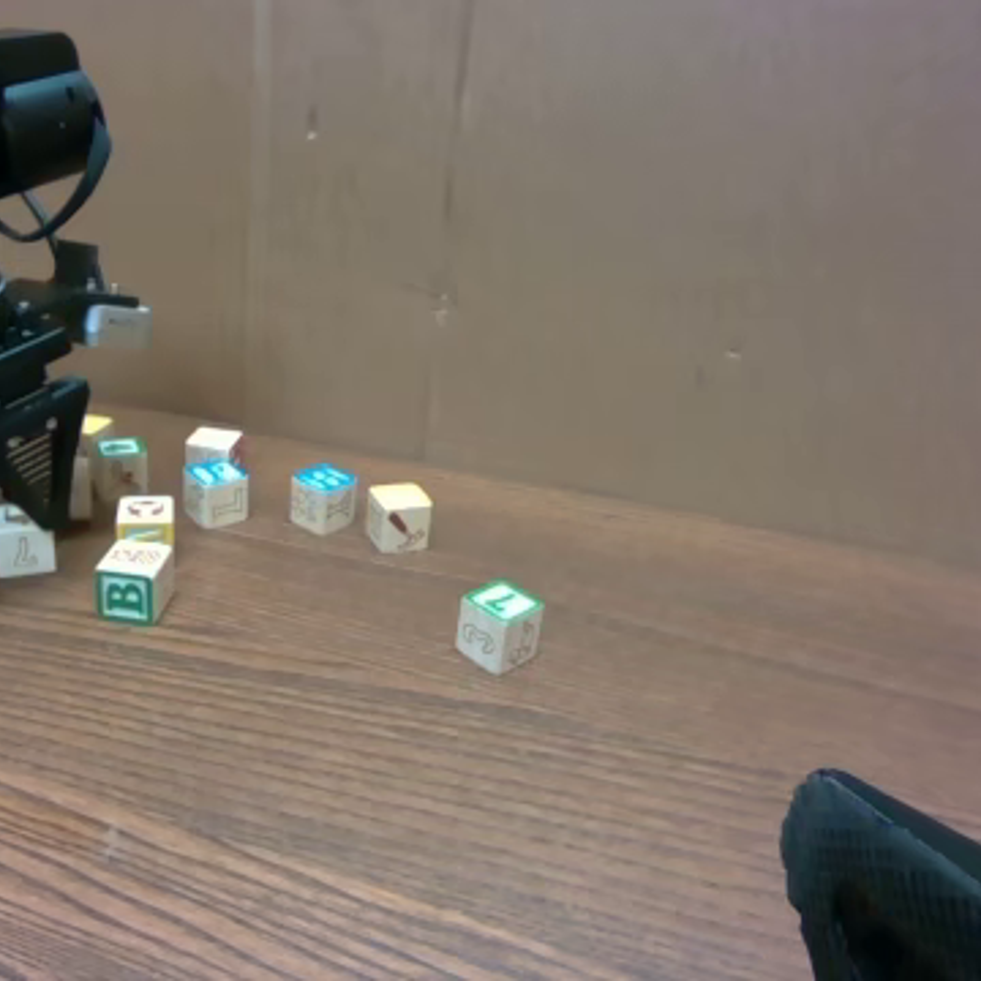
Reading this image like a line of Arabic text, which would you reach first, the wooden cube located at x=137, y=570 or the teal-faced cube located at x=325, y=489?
the teal-faced cube
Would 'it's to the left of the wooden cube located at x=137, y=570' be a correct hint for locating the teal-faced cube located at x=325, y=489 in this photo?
no
